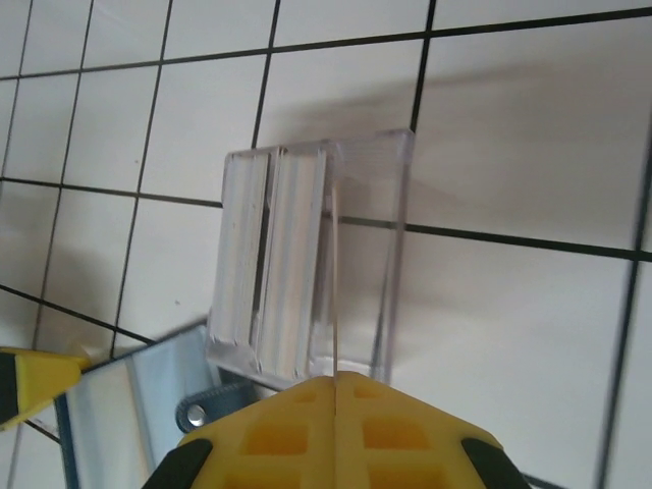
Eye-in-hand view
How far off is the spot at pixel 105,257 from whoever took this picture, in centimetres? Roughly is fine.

That's 31 cm.

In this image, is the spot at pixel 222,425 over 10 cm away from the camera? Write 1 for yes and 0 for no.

0

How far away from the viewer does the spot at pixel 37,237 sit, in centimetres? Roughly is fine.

I'd estimate 35 cm.

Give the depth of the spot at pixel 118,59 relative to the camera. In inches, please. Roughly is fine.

It's about 13 in away.

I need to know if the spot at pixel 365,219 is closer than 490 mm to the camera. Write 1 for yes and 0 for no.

1

